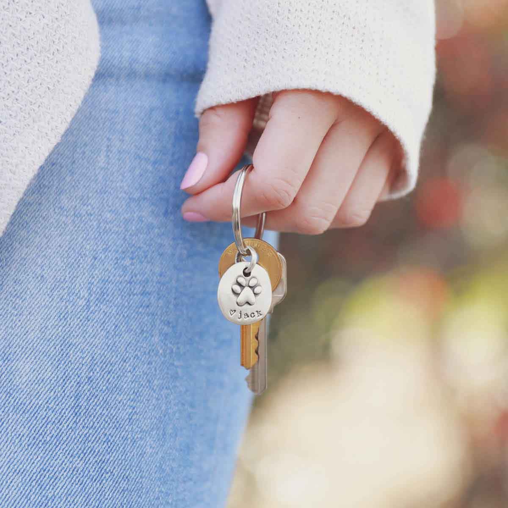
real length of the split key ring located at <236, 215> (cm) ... 3.2
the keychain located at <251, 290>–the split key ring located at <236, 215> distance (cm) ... 2.9
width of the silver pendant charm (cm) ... 2.0
